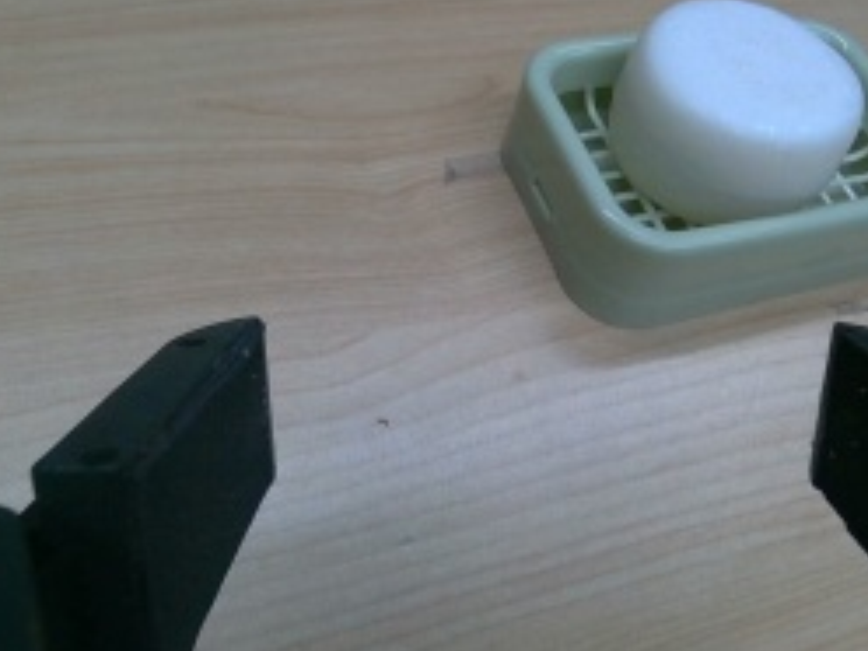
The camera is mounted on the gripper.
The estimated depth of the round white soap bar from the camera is 196 mm.
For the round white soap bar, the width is 61 mm.
